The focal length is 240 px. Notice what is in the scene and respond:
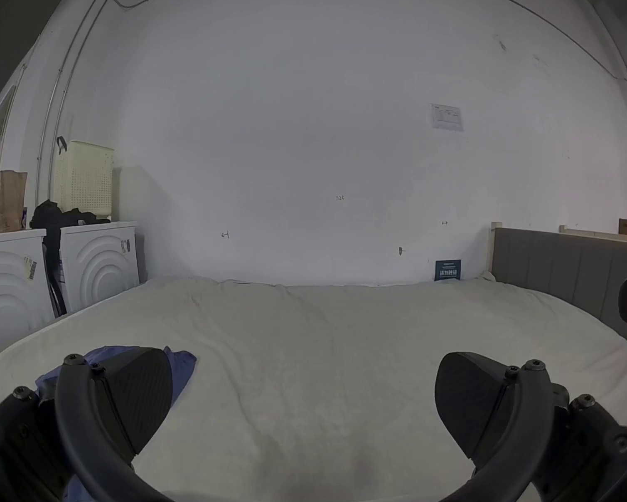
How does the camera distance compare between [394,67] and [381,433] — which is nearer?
[381,433]

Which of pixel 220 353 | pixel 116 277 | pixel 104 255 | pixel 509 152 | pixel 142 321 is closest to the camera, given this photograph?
pixel 220 353

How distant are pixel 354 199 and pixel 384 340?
2.566 ft

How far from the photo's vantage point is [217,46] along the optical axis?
108.5cm

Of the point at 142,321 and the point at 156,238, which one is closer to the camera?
the point at 142,321

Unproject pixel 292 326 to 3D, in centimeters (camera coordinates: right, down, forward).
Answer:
(-6.5, 24.3, 73.3)

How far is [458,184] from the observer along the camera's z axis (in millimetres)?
1171

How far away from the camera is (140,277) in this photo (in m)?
1.348

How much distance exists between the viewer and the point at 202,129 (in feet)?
3.890

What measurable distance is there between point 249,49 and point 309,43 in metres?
0.380

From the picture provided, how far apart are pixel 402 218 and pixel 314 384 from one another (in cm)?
100.4

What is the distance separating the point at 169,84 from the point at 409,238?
6.047 ft

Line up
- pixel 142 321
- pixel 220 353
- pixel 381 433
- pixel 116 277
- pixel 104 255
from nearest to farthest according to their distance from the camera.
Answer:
pixel 381 433
pixel 220 353
pixel 142 321
pixel 104 255
pixel 116 277

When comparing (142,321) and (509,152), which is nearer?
(142,321)

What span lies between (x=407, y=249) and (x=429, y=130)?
2.285ft

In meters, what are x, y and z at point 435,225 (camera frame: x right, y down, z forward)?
(0.686, -0.136, 1.212)

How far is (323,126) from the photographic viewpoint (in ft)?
3.804

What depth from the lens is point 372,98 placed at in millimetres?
1120

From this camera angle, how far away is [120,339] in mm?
517

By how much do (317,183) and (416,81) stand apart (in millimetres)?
891

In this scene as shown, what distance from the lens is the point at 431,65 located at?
1.056 metres

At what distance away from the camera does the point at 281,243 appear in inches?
49.67

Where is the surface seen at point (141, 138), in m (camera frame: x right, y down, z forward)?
(-1.170, -0.745, 1.203)
